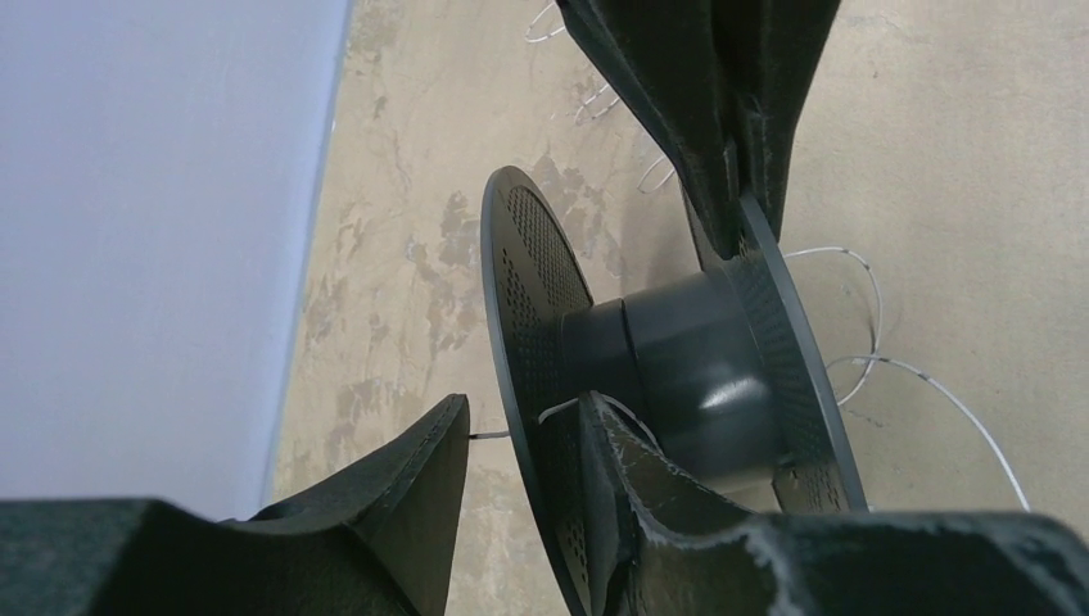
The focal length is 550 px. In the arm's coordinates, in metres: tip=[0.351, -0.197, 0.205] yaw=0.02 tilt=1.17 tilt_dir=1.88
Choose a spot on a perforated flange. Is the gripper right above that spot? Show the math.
Perforated flange: at (520, 294)
Spot straight below the gripper: (536, 407)
Offset right in the picture ~ -0.005 m
Offset up in the picture ~ 0.033 m
Picture right, in the arm's axes = (cos(yaw), sin(yaw)) = (cos(0.02), sin(0.02)) = (1.000, 0.020)
Picture up, in the arm's axes = (-sin(yaw), cos(yaw)) = (-0.020, 1.000)
Move = offset right * picture right + offset up * picture up = -0.005 * (1.000, 0.020) + 0.033 * (-0.020, 1.000) = (-0.006, 0.033) m
Target = tip + move = (0.351, -0.197) + (-0.006, 0.033) = (0.345, -0.164) m
Distance to move = sqrt((-0.006)**2 + 0.033**2) = 0.034 m
Lined up (within 0.02 m)? 0.034 >= 0.02, so no
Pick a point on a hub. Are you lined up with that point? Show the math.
Hub: at (692, 358)
Spot straight below the gripper: (536, 407)
Offset right in the picture ~ 0.028 m
Offset up in the picture ~ 0.018 m
Picture right, in the arm's axes = (cos(yaw), sin(yaw)) = (cos(0.02), sin(0.02)) = (1.000, 0.020)
Picture up, in the arm's axes = (-sin(yaw), cos(yaw)) = (-0.020, 1.000)
Move = offset right * picture right + offset up * picture up = 0.028 * (1.000, 0.020) + 0.018 * (-0.020, 1.000) = (0.028, 0.019) m
Target = tip + move = (0.351, -0.197) + (0.028, 0.019) = (0.379, -0.178) m
Distance to move = sqrt(0.028**2 + 0.019**2) = 0.034 m
Lined up (within 0.02 m)? 0.034 >= 0.02, so no
